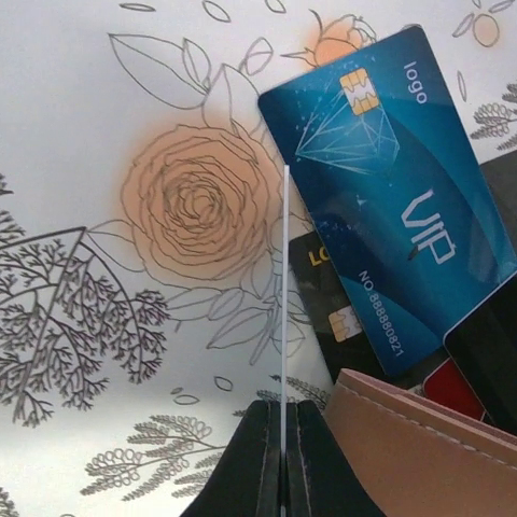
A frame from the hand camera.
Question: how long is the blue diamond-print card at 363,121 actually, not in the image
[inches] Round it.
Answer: 3

